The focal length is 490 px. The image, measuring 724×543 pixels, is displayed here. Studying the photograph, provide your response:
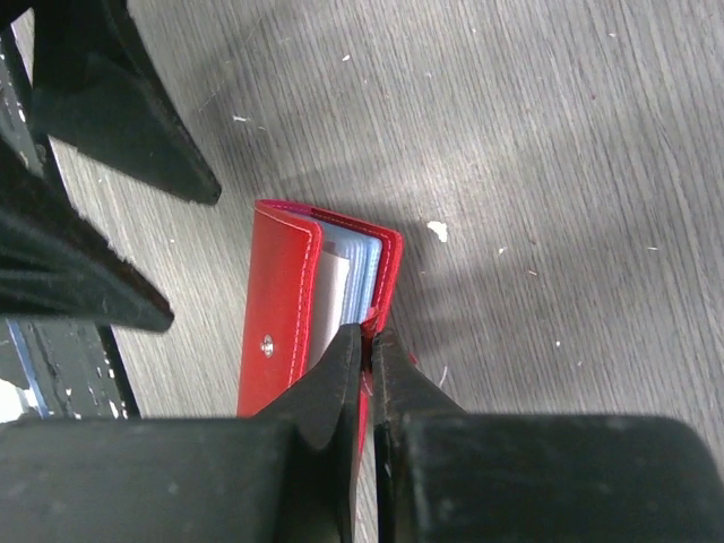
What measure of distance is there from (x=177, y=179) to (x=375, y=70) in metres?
0.096

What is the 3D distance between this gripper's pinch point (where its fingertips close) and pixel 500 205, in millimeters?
87

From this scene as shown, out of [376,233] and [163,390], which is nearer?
[376,233]

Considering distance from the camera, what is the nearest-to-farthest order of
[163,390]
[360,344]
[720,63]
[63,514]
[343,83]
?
[63,514] → [360,344] → [720,63] → [343,83] → [163,390]

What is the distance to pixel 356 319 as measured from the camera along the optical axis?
0.586 feet

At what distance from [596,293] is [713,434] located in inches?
2.78

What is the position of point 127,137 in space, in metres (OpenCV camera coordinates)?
(-0.095, -0.054, 0.200)

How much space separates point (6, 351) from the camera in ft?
0.980

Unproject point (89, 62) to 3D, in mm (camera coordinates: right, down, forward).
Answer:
(-98, -75, 178)

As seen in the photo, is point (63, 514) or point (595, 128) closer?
point (63, 514)

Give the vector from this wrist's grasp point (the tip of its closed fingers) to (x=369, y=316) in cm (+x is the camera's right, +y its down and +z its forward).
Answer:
(0.2, -0.4, 3.0)

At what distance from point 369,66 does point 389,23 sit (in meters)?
0.018

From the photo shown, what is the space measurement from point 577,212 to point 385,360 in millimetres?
119

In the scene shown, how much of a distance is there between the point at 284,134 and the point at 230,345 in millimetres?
108

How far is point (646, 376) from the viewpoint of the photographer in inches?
7.43

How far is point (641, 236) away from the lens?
0.597 ft

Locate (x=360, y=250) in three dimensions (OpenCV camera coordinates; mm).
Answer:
(0, -7, 176)

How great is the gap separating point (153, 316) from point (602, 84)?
0.182 m

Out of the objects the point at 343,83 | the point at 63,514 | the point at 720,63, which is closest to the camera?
the point at 63,514

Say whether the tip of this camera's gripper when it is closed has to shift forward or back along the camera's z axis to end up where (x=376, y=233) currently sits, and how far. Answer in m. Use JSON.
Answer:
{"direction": "forward", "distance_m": 0.035}

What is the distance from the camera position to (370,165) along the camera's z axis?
0.212 metres

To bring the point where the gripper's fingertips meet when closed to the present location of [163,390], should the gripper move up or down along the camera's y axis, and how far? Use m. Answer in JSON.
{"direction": "down", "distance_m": 0.046}

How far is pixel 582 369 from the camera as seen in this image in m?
0.196

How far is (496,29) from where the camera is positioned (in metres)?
0.188

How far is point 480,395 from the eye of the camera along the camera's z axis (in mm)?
212

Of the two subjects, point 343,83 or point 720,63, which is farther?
point 343,83

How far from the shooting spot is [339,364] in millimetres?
108
